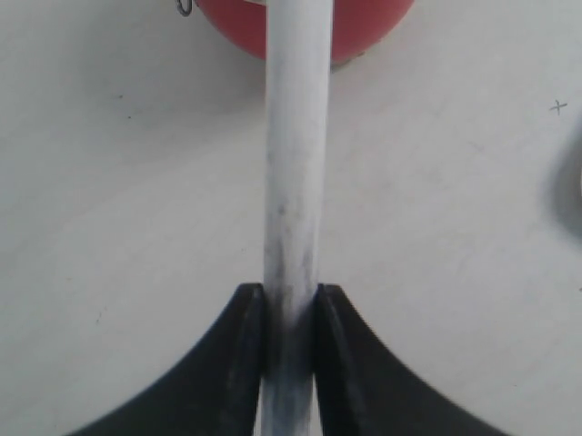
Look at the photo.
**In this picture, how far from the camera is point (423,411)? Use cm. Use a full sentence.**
The range from the camera to point (423,411) is 6.5 centimetres.

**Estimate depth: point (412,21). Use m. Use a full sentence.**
Looking through the camera, point (412,21) is about 0.287 metres away.

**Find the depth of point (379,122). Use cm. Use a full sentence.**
In camera coordinates, point (379,122) has a depth of 28.7 centimetres.

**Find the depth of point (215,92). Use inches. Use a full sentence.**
The z-distance from the camera to point (215,92) is 12.1 inches.

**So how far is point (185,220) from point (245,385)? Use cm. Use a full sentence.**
Point (245,385) lies at a distance from point (185,220) of about 23.6 centimetres.

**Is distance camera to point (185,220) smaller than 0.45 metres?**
yep

